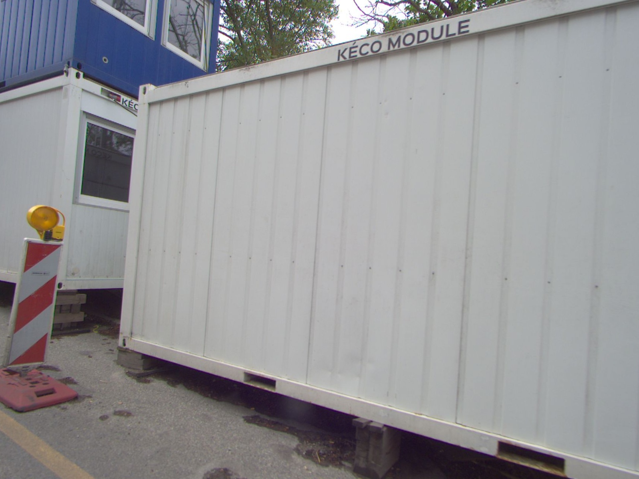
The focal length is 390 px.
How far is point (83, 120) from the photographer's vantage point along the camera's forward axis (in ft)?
17.8

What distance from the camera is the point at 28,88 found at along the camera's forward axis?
5746 mm

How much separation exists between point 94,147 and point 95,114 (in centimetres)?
379

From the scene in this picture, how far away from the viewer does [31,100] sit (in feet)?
18.9

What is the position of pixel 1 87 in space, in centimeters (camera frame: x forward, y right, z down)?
(640, -504, -230)

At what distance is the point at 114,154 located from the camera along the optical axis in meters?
8.48

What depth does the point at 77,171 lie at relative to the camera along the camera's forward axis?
17.6 ft

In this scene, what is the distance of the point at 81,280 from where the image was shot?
5.45 metres

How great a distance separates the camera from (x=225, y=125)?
3.76 m

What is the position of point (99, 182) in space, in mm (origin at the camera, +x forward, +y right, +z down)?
(7572, -4176, -1025)

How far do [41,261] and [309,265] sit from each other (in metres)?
2.27

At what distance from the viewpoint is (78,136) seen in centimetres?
538

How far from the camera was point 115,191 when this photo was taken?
7844 millimetres

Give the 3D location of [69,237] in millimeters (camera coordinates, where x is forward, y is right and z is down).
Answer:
(5200, -3268, -18)

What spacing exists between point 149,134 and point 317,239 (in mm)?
2428

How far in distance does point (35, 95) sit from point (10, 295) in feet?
11.7

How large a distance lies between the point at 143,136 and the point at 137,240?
3.58 ft

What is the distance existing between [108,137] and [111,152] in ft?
1.60
